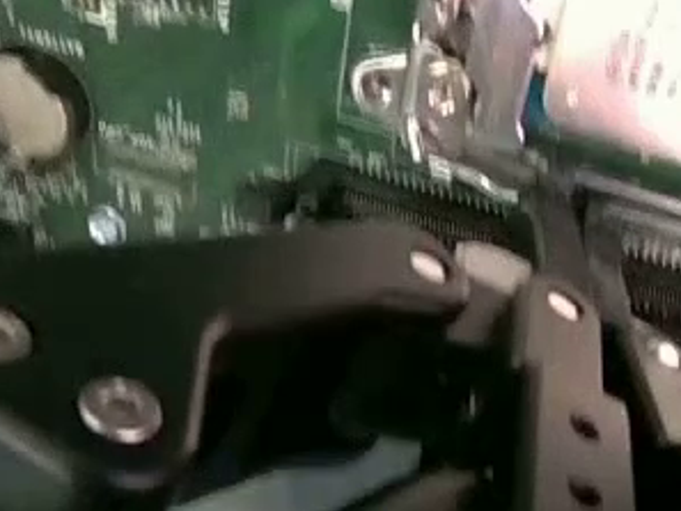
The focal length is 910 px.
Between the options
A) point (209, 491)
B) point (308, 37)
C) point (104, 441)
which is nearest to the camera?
point (104, 441)

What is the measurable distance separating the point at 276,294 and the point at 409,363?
0.021 m

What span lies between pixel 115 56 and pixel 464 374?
97 millimetres

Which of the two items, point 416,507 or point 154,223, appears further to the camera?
point 154,223

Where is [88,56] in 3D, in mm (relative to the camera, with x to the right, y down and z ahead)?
(-45, -36, 176)

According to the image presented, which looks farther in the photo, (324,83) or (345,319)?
(324,83)

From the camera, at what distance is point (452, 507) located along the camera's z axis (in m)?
0.082

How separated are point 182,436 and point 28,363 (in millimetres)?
13

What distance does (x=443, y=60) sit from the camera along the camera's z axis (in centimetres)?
14.3

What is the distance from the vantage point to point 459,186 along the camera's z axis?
0.517 ft

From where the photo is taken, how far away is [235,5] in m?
0.159

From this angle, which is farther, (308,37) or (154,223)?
(154,223)

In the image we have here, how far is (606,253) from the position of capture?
0.454 ft

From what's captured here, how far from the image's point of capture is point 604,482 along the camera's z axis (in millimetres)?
81

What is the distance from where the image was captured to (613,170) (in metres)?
0.142

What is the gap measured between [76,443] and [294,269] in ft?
0.118

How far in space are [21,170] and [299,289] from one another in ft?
0.387

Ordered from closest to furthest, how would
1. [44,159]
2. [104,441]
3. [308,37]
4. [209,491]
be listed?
1. [104,441]
2. [209,491]
3. [308,37]
4. [44,159]

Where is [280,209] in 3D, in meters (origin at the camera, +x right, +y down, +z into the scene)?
(-0.009, -0.008, 0.157)

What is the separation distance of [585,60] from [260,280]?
6.5 centimetres

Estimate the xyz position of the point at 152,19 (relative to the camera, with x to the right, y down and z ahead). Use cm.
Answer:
(-3.2, -4.1, 16.7)

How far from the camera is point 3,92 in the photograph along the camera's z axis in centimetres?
17.9

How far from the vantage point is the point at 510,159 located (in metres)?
0.148
